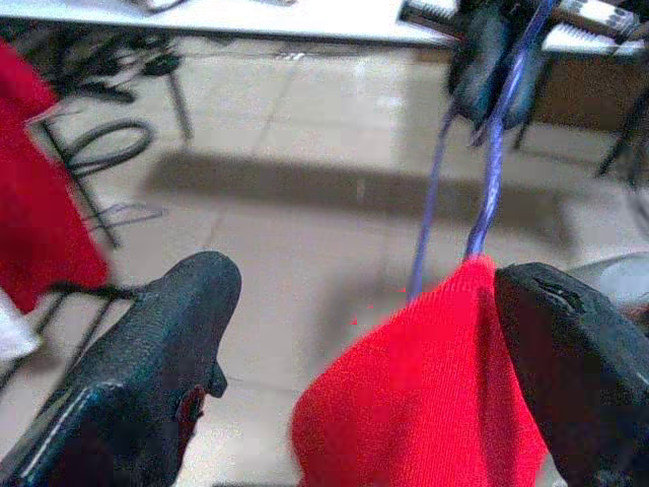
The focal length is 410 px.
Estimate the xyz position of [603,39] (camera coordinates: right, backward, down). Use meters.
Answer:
(0.129, -0.190, -0.093)

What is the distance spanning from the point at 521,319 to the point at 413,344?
0.029m

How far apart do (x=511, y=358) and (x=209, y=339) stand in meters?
0.065

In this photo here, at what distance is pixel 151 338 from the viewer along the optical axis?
0.204ft

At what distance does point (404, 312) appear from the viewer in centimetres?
11.0

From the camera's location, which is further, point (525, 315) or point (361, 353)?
point (361, 353)

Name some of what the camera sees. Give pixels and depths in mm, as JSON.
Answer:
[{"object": "red fabric", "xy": [425, 406], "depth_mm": 97}]

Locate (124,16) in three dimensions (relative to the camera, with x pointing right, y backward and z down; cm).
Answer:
(-35.5, -71.6, -39.1)

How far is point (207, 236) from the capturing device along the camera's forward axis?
3.972 ft

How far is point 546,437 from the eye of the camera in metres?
0.078

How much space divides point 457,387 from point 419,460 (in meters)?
0.019

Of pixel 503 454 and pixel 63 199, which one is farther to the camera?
pixel 63 199

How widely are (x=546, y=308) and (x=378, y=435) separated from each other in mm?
50

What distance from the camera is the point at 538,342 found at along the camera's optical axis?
8.0 cm

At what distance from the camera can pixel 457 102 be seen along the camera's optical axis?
0.567 ft

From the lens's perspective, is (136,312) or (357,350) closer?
(136,312)

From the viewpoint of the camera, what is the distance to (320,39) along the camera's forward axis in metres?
0.674

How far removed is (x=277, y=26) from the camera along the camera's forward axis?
0.690m
